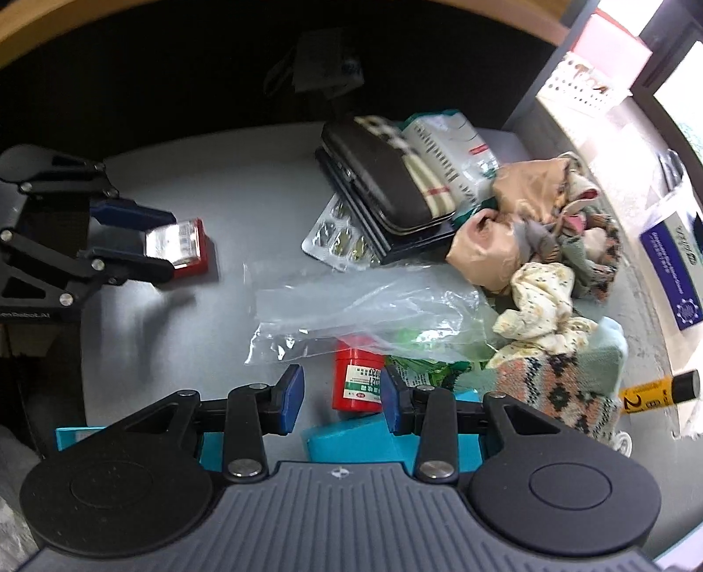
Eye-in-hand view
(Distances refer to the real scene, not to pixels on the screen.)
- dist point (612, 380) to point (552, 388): 4.1 cm
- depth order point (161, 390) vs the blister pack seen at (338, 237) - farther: the blister pack seen at (338, 237)
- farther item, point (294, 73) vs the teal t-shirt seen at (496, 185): not visible
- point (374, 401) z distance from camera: 16.8 cm
